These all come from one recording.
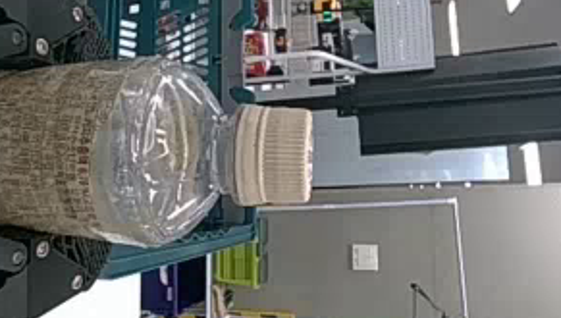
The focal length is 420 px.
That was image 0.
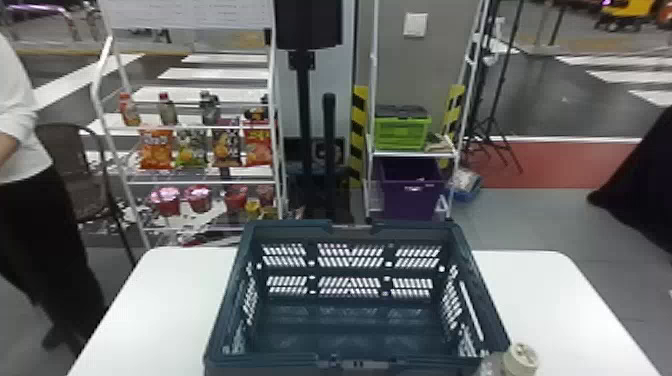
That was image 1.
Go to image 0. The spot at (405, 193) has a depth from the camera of 214 cm.
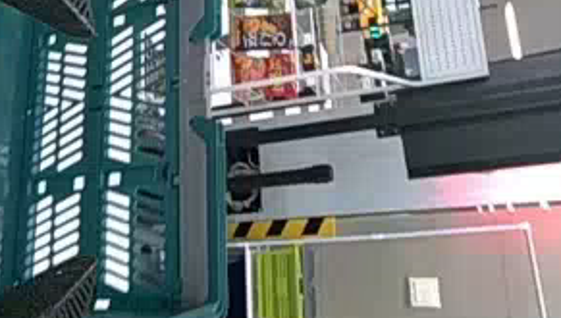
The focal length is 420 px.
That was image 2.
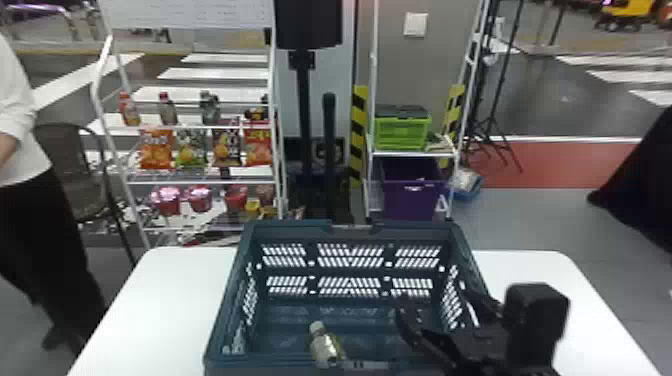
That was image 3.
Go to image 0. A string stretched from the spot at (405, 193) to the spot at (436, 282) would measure 44 cm.
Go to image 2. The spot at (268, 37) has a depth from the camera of 150 cm.
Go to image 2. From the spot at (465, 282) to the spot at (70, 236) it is 182 cm.
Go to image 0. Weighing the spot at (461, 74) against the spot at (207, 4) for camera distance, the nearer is the spot at (207, 4).
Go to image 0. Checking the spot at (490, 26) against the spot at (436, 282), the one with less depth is the spot at (436, 282).
